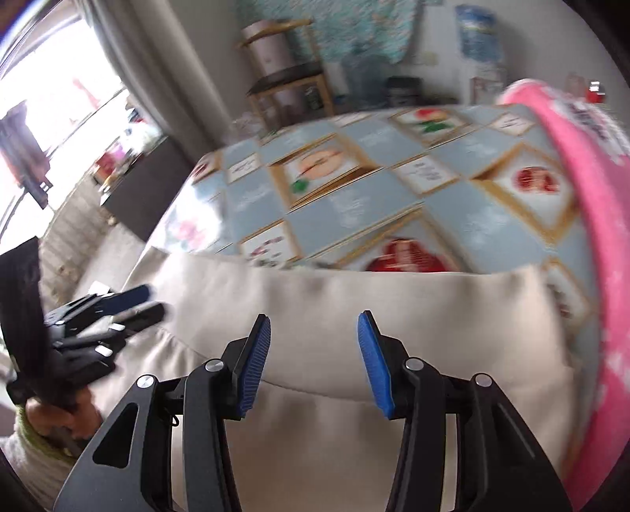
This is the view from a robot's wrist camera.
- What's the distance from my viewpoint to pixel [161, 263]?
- 286 millimeters.
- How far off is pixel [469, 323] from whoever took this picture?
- 139 millimeters.
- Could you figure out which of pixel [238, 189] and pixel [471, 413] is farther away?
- Pixel [238, 189].
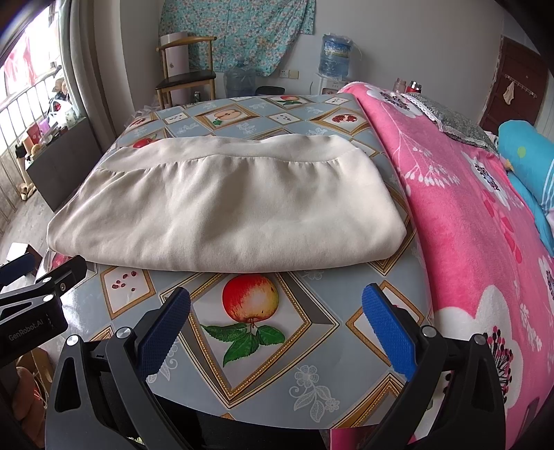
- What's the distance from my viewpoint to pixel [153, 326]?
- 68 millimeters.
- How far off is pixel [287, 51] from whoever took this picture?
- 1372 millimeters.
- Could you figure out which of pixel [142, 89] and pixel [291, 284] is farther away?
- Pixel [142, 89].
